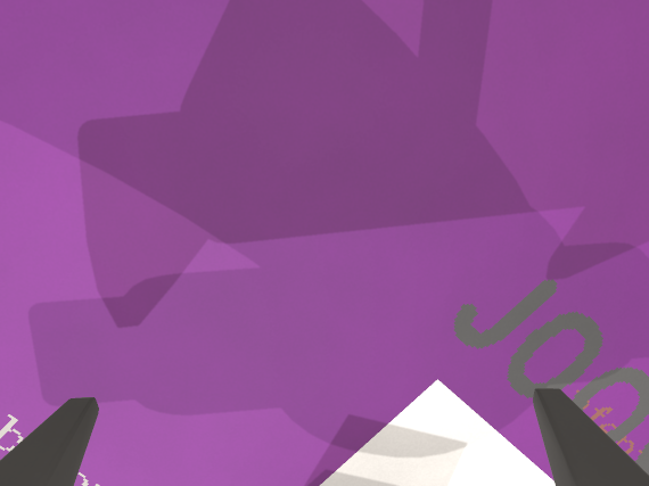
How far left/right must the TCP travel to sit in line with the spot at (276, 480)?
1.4 centimetres to the left.
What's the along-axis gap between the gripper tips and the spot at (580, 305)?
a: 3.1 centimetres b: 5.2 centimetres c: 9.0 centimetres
a
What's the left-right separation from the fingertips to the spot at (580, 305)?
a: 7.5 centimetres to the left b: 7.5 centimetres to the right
b
